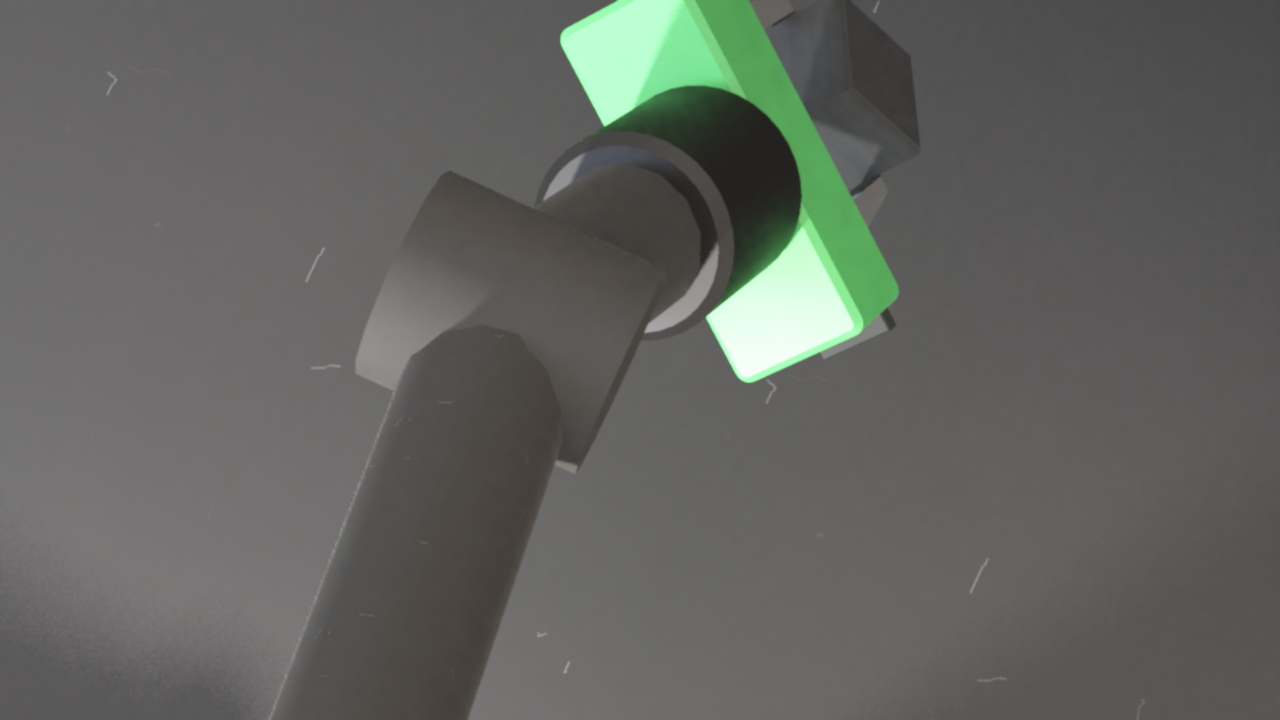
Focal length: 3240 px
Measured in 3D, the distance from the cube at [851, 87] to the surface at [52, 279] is 40 centimeters.
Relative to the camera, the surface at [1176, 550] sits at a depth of 119 centimeters.
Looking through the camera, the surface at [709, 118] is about 83 centimeters away.
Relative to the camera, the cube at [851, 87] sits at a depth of 92 centimeters.
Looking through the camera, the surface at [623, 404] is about 119 centimeters away.
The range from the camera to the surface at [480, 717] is 118 centimeters.
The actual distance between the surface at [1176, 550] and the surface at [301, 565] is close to 32 centimeters.
